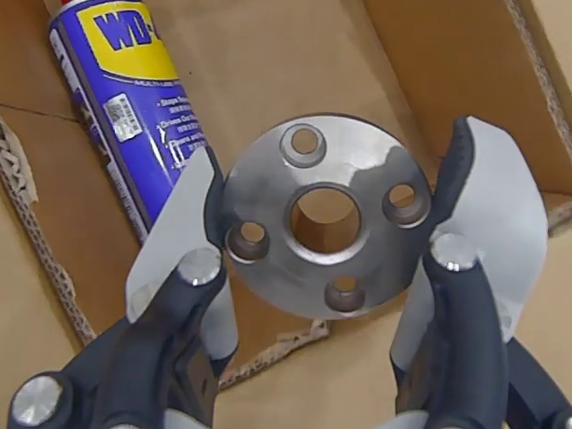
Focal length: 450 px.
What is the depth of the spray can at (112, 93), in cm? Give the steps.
Real size ≈ 6.3 cm
Endpoints: (77, 109), (174, 67)
Size in the image = √((174 - 77)² + (109 - 67)²) = 106 px
Distance = focal length · real size / size in the image = 450 · 6.3 / 106 = 26.7 cm
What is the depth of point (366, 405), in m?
0.192
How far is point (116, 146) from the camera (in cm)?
26.3
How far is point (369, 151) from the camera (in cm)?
11.1
